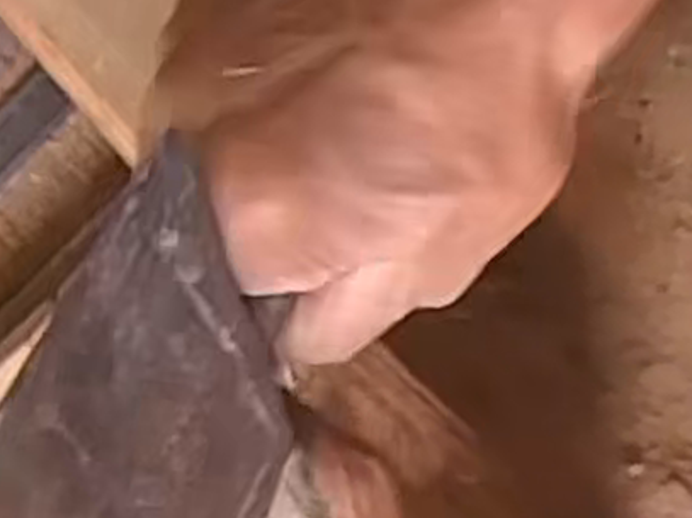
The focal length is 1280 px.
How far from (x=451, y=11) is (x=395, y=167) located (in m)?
0.037

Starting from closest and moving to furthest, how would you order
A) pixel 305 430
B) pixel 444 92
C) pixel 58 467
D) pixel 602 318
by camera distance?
pixel 58 467 → pixel 444 92 → pixel 305 430 → pixel 602 318

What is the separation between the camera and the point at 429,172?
0.902 feet

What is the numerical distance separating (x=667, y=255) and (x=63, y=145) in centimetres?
83.6

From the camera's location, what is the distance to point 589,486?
129.5cm

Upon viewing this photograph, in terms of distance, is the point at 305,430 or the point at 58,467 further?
the point at 305,430

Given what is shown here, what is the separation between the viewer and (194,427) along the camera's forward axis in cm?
26.2

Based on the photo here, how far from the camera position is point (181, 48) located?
0.930 feet

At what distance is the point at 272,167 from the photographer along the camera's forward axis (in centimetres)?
26.4

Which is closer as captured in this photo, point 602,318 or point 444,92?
point 444,92

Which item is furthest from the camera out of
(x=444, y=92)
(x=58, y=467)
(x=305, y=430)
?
(x=305, y=430)

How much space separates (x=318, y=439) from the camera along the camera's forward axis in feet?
1.160

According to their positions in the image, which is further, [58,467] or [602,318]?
[602,318]

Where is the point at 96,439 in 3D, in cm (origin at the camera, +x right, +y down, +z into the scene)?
(-4.4, 3.1, 23.1)

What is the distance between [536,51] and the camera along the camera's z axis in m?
0.280

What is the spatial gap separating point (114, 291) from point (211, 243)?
0.034m

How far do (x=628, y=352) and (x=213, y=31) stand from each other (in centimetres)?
106.8

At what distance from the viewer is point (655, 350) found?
1295 millimetres

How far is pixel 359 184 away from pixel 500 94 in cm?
3.8

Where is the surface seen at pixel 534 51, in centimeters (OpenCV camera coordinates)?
(4.2, -4.6, 28.0)

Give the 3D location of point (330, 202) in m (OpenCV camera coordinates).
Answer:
(-0.003, -0.012, 0.269)

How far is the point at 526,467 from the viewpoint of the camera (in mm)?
1305
